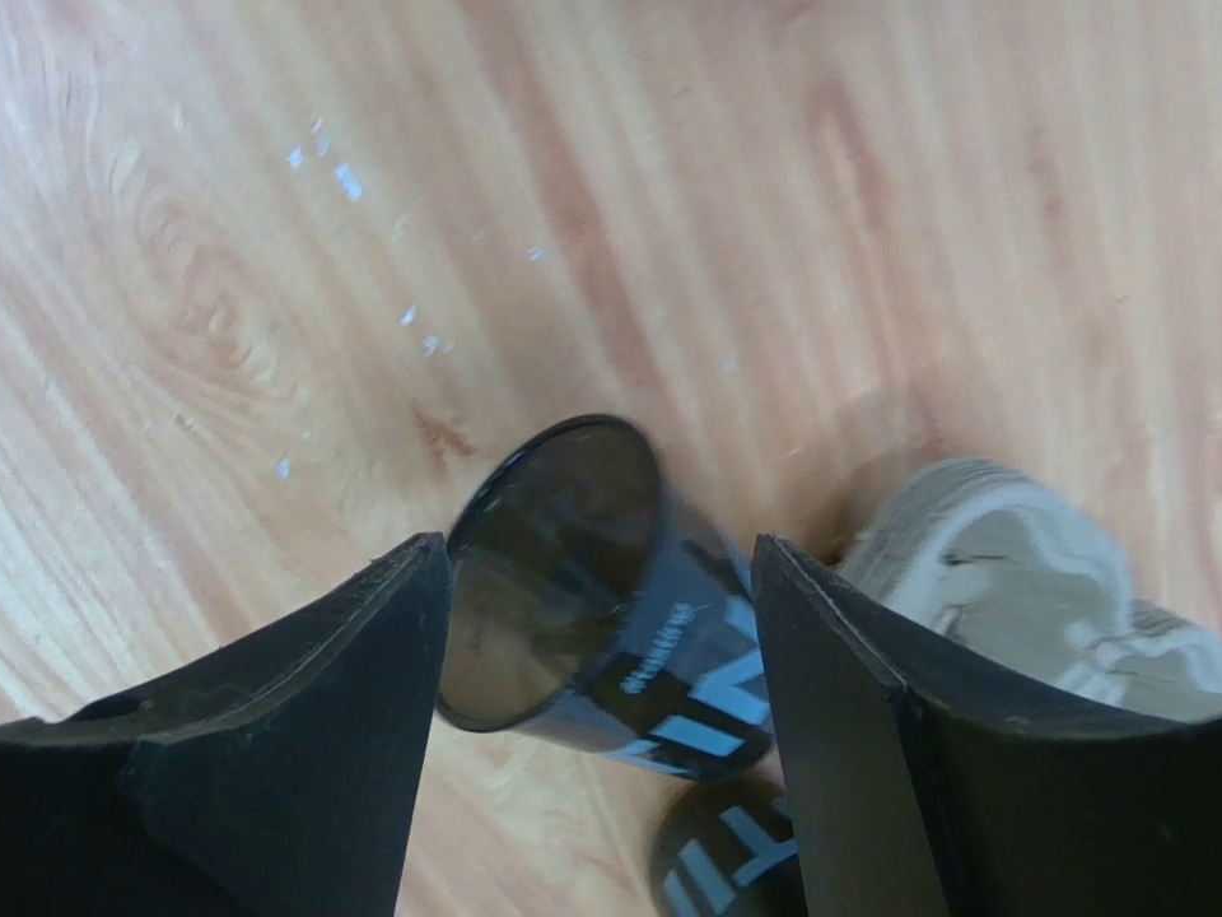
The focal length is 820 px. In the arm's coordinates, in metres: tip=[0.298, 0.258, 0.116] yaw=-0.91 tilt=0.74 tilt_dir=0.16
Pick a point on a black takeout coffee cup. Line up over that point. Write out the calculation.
Black takeout coffee cup: pixel (624, 631)
Where the gripper would land: (463, 434)
Gap right in the picture ≈ 0.013 m
Gap up in the picture ≈ -0.028 m
Picture right, in the arm's axes = (cos(yaw), sin(yaw)) = (cos(-0.91), sin(-0.91)) = (0.614, -0.790)
Picture up, in the arm's axes = (-sin(yaw), cos(yaw)) = (0.790, 0.614)
Move = gap right × picture right + gap up × picture up = 0.013 × (0.614, -0.790) + (-0.028) × (0.790, 0.614) = (-0.014, -0.027) m
Goal = tip + move = (0.298, 0.258) + (-0.014, -0.027) = (0.284, 0.231) m
Distance to move = √((-0.014)² + (-0.027)²) = 0.030 m
Lined up to begin with (within 0.02 m)? 0.030 ≥ 0.02, so no
